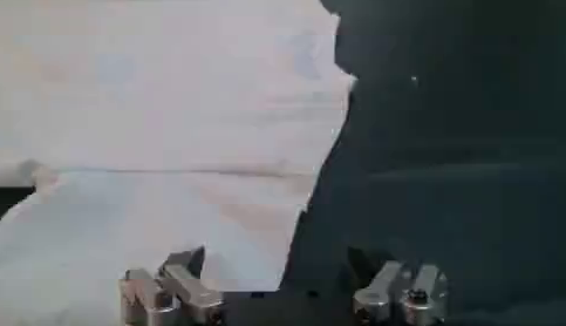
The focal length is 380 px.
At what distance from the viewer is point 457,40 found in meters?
0.467

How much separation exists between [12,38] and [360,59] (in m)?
0.460

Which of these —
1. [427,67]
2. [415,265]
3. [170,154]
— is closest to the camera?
[415,265]

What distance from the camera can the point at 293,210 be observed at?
26.4 cm

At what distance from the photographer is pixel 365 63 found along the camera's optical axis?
1.395ft

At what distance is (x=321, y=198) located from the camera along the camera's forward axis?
0.276 m

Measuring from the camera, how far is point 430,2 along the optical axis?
0.557 m

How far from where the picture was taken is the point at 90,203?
0.266m

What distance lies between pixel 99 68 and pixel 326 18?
0.298m

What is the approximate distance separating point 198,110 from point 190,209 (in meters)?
0.123

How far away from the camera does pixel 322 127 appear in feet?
1.108

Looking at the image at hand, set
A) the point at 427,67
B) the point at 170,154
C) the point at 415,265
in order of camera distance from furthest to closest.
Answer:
1. the point at 427,67
2. the point at 170,154
3. the point at 415,265

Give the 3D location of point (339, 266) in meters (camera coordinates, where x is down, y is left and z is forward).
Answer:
(0.063, -0.034, 0.233)

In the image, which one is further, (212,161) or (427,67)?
(427,67)

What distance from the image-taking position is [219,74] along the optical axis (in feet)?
1.345

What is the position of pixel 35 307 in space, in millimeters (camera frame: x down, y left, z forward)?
(81, 139, 205)

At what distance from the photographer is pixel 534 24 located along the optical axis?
0.496 meters

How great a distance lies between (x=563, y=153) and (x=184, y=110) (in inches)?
12.54

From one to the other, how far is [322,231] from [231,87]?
0.198m

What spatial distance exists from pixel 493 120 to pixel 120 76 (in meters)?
0.374

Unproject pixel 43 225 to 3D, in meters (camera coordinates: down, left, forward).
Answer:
(0.042, 0.162, 0.248)

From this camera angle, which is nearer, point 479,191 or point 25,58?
point 479,191

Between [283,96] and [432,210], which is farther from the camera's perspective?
[283,96]
